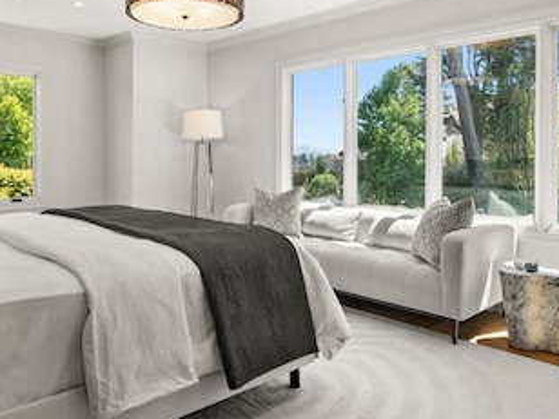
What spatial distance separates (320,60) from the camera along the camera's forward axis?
203 inches

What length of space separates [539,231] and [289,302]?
2371 mm

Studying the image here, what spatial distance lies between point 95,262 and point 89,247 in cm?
23

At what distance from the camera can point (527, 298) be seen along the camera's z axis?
11.1ft

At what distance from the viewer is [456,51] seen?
14.3ft

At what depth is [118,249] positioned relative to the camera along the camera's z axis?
7.19 ft

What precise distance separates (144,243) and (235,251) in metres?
0.42

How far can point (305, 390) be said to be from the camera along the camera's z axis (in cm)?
274

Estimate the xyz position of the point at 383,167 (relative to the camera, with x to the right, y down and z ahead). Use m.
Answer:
(0.93, -0.40, 4.91)

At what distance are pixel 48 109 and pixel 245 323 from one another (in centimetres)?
439

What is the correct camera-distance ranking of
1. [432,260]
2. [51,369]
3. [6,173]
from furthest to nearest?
1. [6,173]
2. [432,260]
3. [51,369]

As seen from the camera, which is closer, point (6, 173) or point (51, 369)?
point (51, 369)

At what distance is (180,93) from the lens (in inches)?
233

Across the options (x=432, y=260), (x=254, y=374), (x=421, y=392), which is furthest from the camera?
(x=432, y=260)

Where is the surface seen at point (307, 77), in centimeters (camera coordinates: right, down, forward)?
(28, -140, 544)

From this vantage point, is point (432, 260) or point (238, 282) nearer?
point (238, 282)

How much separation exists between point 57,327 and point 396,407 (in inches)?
64.3

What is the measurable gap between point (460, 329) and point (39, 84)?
4.74 m

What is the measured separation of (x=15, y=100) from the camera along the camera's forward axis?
5401 mm

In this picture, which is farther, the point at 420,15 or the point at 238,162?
the point at 238,162

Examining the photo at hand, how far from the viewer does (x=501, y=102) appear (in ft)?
13.7

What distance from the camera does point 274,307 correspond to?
2.43 meters

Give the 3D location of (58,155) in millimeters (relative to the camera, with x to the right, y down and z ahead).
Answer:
(-2510, -619, 5704)
